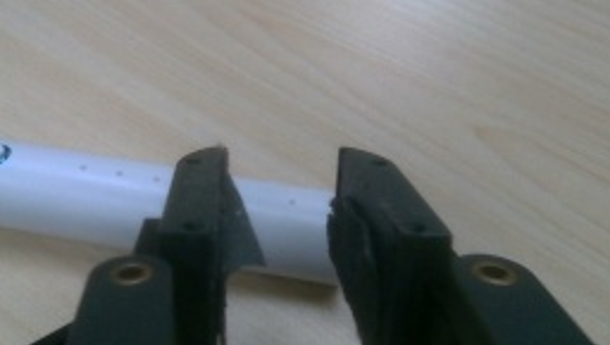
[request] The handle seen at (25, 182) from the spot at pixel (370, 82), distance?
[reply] I get 0.130 m.
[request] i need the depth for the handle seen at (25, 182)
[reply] It's 0.132 m away.
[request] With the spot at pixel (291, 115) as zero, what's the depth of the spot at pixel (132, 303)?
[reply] Depth difference is -0.128 m.
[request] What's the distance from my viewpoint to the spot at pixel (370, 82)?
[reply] The spot at pixel (370, 82) sits about 0.206 m away.
